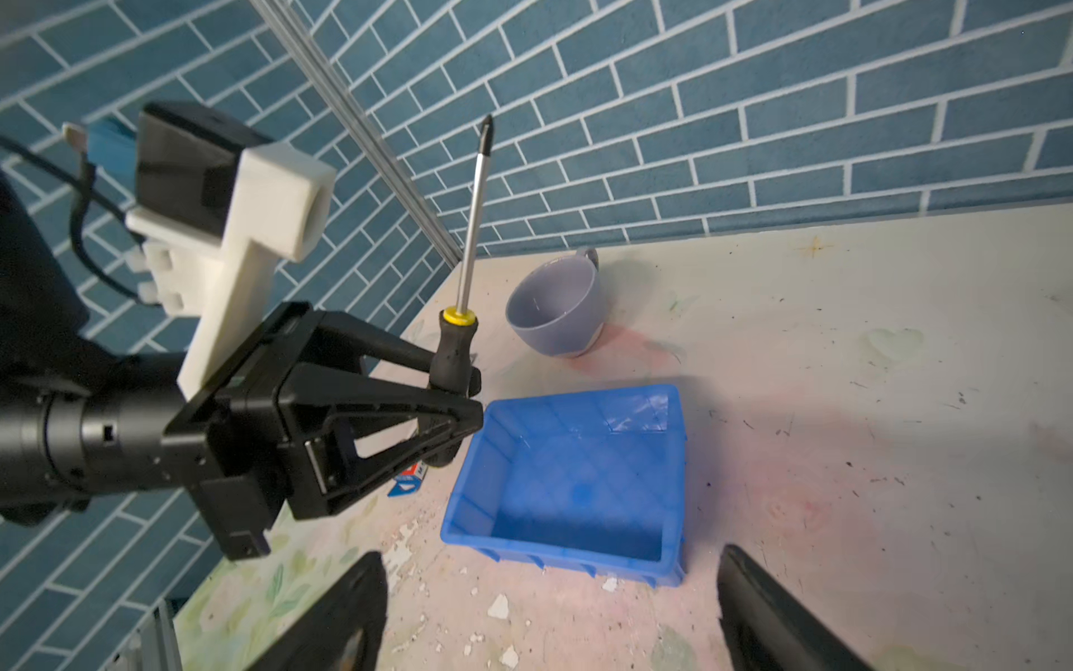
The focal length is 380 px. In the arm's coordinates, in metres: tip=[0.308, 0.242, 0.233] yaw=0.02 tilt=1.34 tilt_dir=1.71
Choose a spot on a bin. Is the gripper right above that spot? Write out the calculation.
Bin: pixel (582, 392)
Spot straight below the gripper: below the picture
Offset right in the picture ≈ -0.039 m
Offset up in the picture ≈ 0.203 m
Picture right, in the arm's axes = (cos(yaw), sin(yaw)) = (cos(0.02), sin(0.02)) = (1.000, 0.020)
Picture up, in the arm's axes = (-sin(yaw), cos(yaw)) = (-0.020, 1.000)
Move = offset right × picture right + offset up × picture up = -0.039 × (1.000, 0.020) + 0.203 × (-0.020, 1.000) = (-0.043, 0.202) m
Target = tip + move = (0.308, 0.242) + (-0.043, 0.202) = (0.265, 0.444) m
Length of the move = √((-0.043)² + 0.202²) = 0.207 m
Lined up (within 0.02 m)? 0.207 ≥ 0.02, so no
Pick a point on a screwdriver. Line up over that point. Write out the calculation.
Screwdriver: pixel (454, 342)
Spot straight below the gripper: below the picture
Offset right in the picture ≈ -0.047 m
Offset up in the picture ≈ 0.104 m
Picture right, in the arm's axes = (cos(yaw), sin(yaw)) = (cos(0.02), sin(0.02)) = (1.000, 0.020)
Picture up, in the arm's axes = (-sin(yaw), cos(yaw)) = (-0.020, 1.000)
Move = offset right × picture right + offset up × picture up = -0.047 × (1.000, 0.020) + 0.104 × (-0.020, 1.000) = (-0.049, 0.103) m
Target = tip + move = (0.308, 0.242) + (-0.049, 0.103) = (0.259, 0.345) m
Length of the move = √((-0.049)² + 0.103²) = 0.114 m
Already lined up (within 0.02 m)? 0.114 ≥ 0.02, so no
